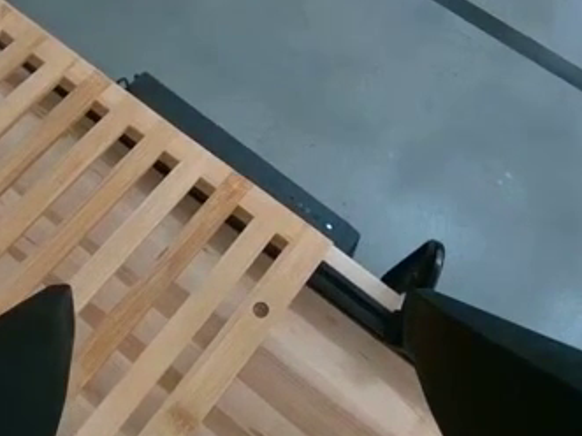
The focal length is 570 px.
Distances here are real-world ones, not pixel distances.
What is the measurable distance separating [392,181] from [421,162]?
102mm

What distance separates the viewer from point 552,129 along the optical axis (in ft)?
5.622

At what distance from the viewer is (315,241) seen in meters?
0.325

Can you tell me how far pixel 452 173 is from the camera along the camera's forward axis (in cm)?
159.8

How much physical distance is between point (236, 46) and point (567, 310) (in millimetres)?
1094

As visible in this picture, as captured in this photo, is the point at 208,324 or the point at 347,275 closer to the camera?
the point at 208,324

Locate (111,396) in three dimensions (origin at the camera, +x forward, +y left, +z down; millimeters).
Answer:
(273, 89, 88)

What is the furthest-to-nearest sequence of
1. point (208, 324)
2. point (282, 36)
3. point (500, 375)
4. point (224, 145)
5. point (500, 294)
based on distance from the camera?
point (282, 36), point (500, 294), point (224, 145), point (208, 324), point (500, 375)

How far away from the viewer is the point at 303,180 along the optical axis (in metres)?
1.505

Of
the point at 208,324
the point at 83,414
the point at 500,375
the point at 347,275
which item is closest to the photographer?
the point at 500,375

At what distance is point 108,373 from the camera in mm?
283

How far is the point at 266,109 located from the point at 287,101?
0.218 ft

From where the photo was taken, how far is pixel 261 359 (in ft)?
1.509

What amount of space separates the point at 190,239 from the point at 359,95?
1390mm

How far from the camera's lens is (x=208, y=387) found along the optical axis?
285mm

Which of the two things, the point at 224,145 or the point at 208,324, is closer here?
the point at 208,324

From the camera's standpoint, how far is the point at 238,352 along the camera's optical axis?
0.295 meters

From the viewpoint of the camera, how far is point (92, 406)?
10.70 inches

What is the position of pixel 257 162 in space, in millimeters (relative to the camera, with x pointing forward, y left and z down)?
(921, 56, -89)

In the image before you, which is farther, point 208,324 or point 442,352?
point 208,324

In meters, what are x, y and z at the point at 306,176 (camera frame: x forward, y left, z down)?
(1.509, -0.036, -0.108)

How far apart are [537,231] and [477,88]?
43.7cm

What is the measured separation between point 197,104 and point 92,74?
1.216 meters
